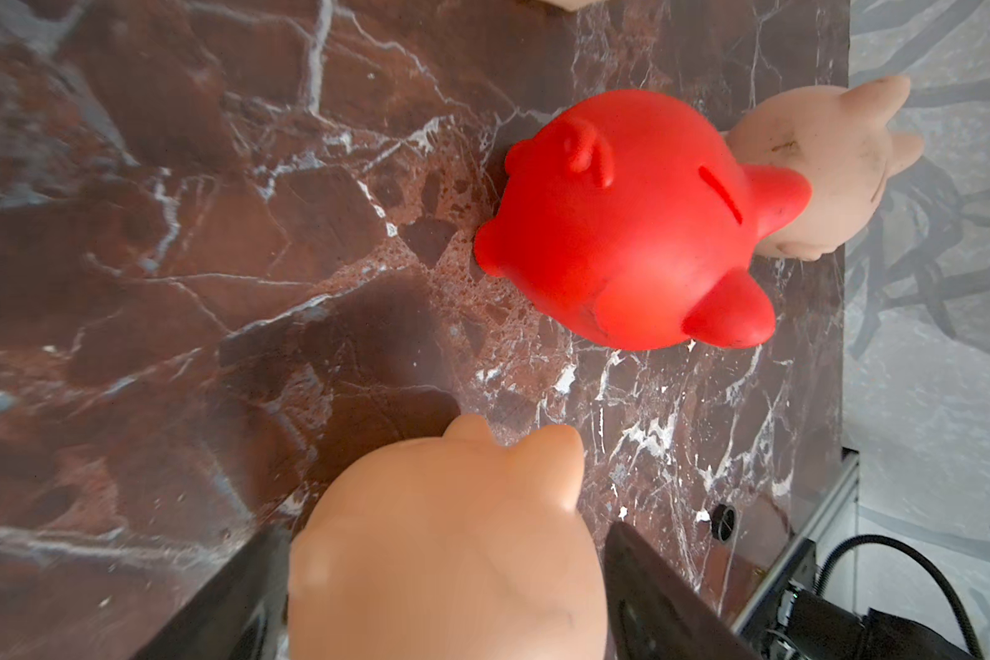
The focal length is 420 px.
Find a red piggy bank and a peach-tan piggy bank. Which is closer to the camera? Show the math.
Red piggy bank: at (627, 228), depth ≈ 15.4 cm
Peach-tan piggy bank: at (818, 129), depth ≈ 27.7 cm
Depths: 15.4 < 27.7
Closer: red piggy bank
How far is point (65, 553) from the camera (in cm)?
13.9
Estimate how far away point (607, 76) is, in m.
0.272
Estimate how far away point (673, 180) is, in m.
0.151
